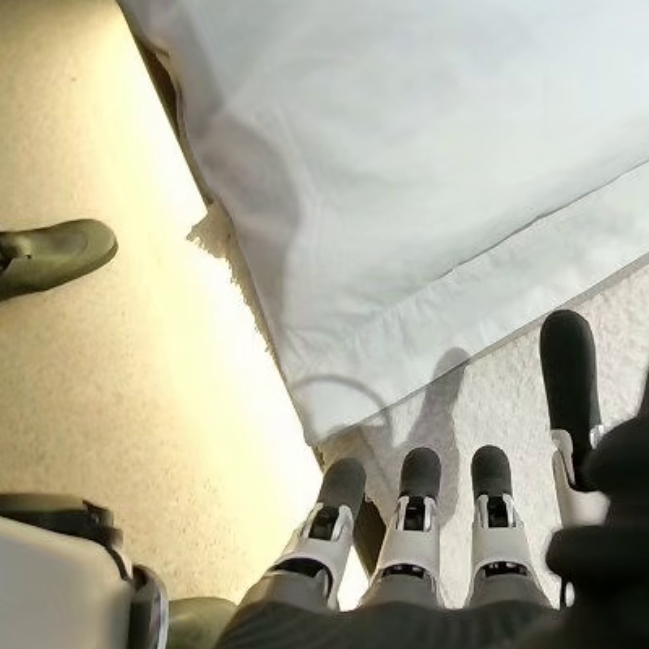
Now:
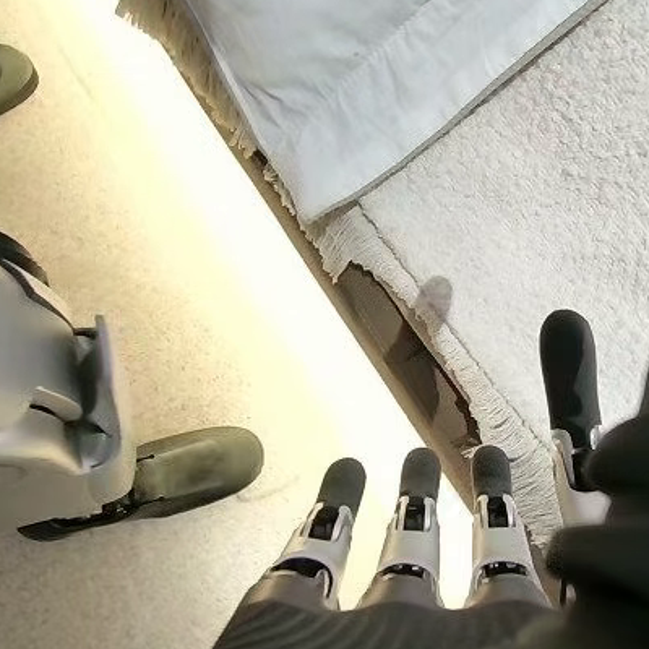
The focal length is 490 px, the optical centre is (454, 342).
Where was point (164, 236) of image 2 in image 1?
[195, 396]
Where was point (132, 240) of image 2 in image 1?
[165, 399]
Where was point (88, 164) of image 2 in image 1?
[143, 327]
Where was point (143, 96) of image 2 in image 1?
[204, 271]
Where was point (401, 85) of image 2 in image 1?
[407, 343]
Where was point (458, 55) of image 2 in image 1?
[458, 325]
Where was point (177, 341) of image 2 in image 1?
[185, 501]
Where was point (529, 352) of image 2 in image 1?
hidden
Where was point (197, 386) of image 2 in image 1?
[193, 551]
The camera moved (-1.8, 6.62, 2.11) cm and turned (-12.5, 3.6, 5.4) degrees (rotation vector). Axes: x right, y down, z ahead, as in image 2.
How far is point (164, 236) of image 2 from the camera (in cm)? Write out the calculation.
Same point in image 1: (195, 396)
Lens distortion: small
With the camera's turn undone = (195, 396) rotated by (12.5, -3.6, -5.4) degrees = (157, 315)
Shift in y = 315 − 236 = 79 px
Pixels from centre = 315 − 342 = -27 px
Depth = (focal length × move down − pixels from centre × move ahead) ÷ shift = (490 × 6.62 − (-27) × 2.11) ÷ 79 = (3243.8 − (-56.97)) ÷ 79 = 3300.77 ÷ 79 = 41.8 cm
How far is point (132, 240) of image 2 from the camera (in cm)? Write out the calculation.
Same point in image 1: (165, 399)
Lens distortion: small
With the camera's turn undone = (165, 399) rotated by (12.5, -3.6, -5.4) degrees = (126, 321)
Shift in y = 321 − 240 = 81 px
Pixels from centre = 321 − 342 = -21 px
Depth = (focal length × move down − pixels from centre × move ahead) ÷ shift = (490 × 6.62 − (-21) × 2.11) ÷ 81 = (3243.8 − (-44.31)) ÷ 81 = 3288.11 ÷ 81 = 40.6 cm
